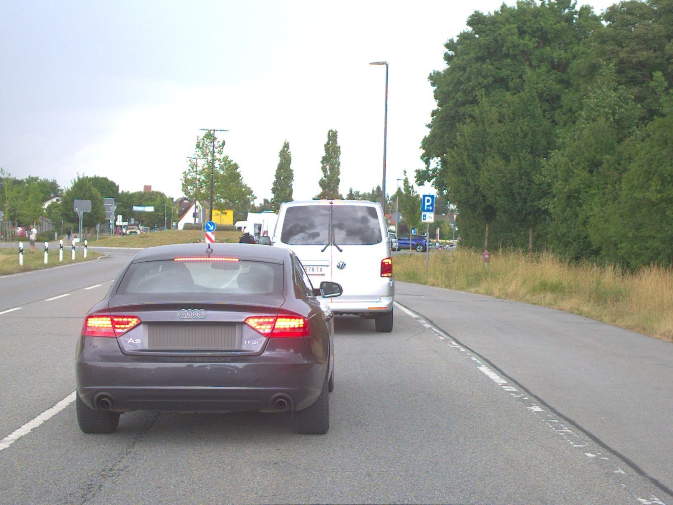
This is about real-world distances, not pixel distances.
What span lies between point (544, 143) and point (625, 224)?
59.6 ft

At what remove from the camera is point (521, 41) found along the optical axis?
73313 millimetres

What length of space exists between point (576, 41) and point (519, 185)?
21206mm

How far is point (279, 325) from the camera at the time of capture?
9.71 m

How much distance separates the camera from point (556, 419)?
11.8 meters

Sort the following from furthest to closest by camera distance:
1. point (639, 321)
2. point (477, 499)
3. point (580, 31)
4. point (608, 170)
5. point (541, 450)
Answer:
point (580, 31), point (608, 170), point (639, 321), point (541, 450), point (477, 499)

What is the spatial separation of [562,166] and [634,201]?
303 inches

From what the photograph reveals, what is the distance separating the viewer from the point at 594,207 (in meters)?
45.4

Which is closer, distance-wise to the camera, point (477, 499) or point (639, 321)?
point (477, 499)

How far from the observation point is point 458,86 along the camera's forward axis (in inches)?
2947

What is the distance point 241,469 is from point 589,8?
68955mm

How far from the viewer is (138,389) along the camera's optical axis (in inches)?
382

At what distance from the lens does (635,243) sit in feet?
127

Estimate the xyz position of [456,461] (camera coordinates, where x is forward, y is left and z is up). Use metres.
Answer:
(9.54, -0.80, -1.38)

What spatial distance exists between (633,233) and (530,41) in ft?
123

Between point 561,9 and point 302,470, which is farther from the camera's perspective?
point 561,9

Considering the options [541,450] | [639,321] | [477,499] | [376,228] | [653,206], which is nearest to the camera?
[477,499]

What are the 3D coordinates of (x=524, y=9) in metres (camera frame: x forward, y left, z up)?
(75.12, -9.83, 12.58)

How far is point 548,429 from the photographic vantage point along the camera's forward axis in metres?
11.2

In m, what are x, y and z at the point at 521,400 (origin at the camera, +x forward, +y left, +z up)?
(13.05, -1.68, -1.33)

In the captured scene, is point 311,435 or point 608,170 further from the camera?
point 608,170

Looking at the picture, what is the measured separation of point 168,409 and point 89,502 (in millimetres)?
1619

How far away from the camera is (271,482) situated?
8678 millimetres
